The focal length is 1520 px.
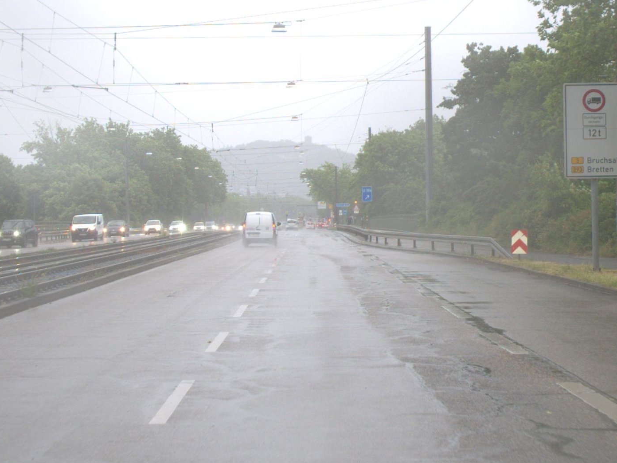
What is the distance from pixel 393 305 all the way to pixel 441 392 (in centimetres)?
1273

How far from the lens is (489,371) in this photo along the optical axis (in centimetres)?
1490

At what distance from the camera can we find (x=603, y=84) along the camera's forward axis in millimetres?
37577

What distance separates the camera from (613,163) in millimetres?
37648

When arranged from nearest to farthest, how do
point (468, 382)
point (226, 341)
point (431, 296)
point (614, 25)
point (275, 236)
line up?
1. point (468, 382)
2. point (226, 341)
3. point (431, 296)
4. point (614, 25)
5. point (275, 236)

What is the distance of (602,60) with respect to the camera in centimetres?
4195

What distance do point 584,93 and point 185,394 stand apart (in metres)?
26.4

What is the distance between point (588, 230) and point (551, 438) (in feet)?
145

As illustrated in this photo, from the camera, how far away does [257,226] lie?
7598cm

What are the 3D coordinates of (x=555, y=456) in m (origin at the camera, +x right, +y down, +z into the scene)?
(1.60, 1.45, 9.83)

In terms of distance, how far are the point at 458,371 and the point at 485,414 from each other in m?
3.21

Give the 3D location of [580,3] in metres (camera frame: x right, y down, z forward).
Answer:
(8.13, -6.78, 45.29)

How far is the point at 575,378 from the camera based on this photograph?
1462cm

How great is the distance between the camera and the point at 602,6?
4228cm

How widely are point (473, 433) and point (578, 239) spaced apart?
1873 inches

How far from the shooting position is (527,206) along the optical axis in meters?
64.5

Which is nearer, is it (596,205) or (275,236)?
(596,205)

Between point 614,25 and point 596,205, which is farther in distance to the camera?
point 596,205

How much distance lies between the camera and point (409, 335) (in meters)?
19.5

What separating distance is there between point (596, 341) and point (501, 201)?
54057mm

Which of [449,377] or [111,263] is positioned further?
[111,263]

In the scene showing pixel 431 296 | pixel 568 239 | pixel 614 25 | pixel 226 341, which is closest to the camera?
pixel 226 341

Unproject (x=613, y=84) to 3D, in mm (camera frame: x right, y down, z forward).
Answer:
(7579, -3636, 37655)
